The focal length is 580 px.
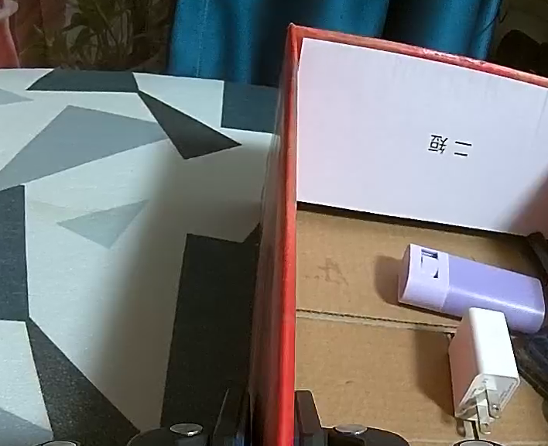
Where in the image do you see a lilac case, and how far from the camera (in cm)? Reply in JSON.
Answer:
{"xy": [470, 282], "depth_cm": 32.5}

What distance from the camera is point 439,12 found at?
1.945 ft

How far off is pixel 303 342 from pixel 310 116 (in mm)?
143

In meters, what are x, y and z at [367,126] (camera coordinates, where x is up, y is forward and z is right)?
(0.062, 0.364, 0.060)

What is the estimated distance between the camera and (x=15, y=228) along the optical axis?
13.89 inches

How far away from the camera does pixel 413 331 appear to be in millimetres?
319

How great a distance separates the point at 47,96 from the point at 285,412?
1.619 feet

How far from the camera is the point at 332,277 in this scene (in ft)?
1.14

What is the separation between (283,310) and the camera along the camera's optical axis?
0.14m

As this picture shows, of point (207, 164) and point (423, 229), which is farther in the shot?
point (207, 164)

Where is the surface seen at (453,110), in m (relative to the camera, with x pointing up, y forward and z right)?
(0.074, 0.359, 0.116)

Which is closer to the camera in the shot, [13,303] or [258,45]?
[13,303]

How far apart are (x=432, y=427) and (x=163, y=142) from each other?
12.26 inches

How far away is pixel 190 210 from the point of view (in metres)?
0.39

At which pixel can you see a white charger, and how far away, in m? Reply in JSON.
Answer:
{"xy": [485, 363], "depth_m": 0.257}

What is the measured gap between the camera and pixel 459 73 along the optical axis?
348 millimetres

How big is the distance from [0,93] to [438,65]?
410 mm

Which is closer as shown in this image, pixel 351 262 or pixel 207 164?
pixel 351 262

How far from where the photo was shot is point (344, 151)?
1.218 feet
